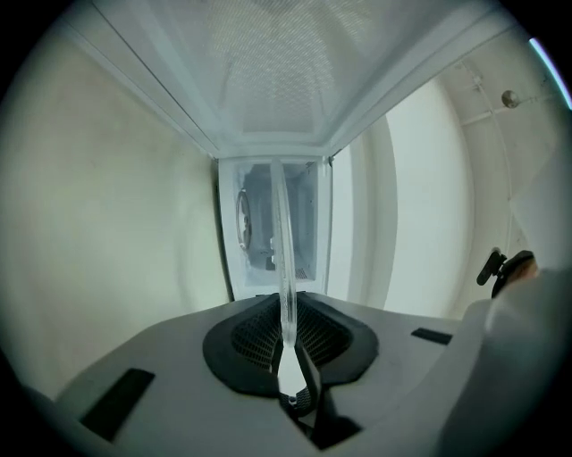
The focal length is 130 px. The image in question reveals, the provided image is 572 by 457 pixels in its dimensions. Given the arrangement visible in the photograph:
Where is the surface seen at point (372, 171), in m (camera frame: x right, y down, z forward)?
(0.494, -0.331, 0.674)

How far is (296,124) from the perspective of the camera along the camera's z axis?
0.163 metres

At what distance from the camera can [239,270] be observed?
0.296 meters

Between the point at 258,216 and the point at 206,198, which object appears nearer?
the point at 206,198

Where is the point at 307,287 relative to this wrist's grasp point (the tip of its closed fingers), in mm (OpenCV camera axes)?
(41, 94, 204)

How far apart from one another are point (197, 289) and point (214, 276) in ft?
0.245

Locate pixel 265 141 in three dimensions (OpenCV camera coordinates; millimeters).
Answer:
(-37, -150, 206)

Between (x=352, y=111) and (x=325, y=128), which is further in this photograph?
(x=325, y=128)

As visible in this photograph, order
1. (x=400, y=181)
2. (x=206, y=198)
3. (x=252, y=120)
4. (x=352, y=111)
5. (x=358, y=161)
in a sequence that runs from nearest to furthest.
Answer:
(x=352, y=111)
(x=252, y=120)
(x=206, y=198)
(x=400, y=181)
(x=358, y=161)

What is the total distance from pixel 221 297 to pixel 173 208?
9.38 inches

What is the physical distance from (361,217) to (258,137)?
0.682m

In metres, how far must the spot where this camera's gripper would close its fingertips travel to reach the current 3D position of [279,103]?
0.200

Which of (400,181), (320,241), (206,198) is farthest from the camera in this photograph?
(400,181)

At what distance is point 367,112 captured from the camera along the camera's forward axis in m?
0.115

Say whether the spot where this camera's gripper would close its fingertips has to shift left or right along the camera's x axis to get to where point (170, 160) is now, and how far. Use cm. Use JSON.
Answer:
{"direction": "left", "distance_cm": 15.1}

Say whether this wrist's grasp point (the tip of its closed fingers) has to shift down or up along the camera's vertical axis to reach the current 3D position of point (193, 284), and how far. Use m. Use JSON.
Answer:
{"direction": "down", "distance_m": 0.036}

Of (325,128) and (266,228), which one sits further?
(266,228)

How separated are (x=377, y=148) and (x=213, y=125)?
2.768 feet

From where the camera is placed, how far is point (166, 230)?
129mm

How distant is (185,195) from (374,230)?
847 millimetres

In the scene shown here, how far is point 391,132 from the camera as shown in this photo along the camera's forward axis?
504 millimetres

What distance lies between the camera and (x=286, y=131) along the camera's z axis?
18.0 cm

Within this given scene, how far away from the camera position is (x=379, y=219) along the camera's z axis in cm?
67.0

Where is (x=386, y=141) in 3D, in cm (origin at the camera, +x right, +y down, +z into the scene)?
(52.7, -46.4, 54.5)

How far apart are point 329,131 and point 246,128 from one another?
4.82 inches

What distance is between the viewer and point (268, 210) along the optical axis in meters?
0.544

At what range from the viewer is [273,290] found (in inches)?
12.05
